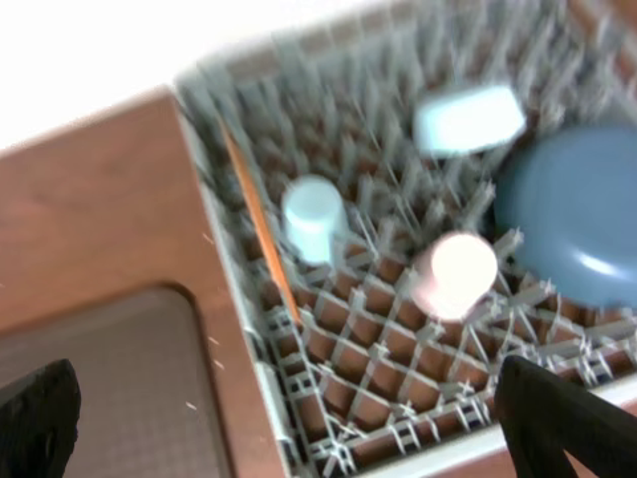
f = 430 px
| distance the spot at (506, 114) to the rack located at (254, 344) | 33 centimeters |
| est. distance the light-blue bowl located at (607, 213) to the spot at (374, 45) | 32 centimeters |
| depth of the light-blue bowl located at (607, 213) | 42 centimeters |
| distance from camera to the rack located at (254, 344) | 39 centimeters |
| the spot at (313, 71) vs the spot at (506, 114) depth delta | 11 centimeters |
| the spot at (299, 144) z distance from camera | 56 centimeters |
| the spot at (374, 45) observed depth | 55 centimeters |
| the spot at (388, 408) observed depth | 45 centimeters |
